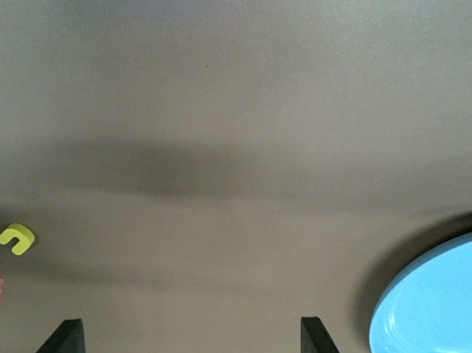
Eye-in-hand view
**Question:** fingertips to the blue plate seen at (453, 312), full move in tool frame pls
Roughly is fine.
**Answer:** Move the gripper 21 cm to the right, 6 cm down and 13 cm forward.

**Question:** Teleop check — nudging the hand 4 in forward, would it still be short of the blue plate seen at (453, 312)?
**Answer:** Yes.

